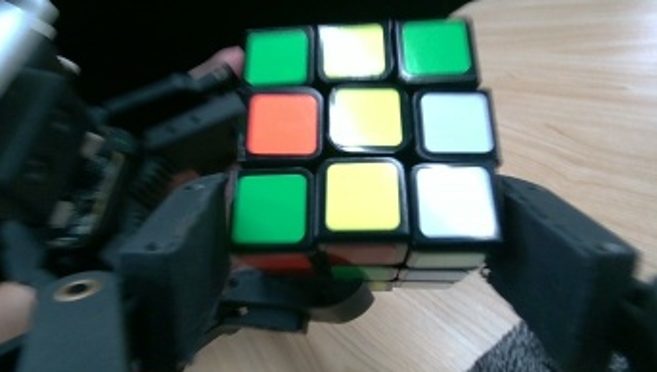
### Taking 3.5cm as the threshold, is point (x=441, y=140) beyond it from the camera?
Yes

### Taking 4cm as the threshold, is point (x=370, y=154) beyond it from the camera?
Yes

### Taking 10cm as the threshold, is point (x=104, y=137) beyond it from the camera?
Yes

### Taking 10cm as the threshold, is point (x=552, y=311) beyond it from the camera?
No

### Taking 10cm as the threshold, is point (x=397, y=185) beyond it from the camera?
No

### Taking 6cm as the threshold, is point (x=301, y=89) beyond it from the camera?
Yes

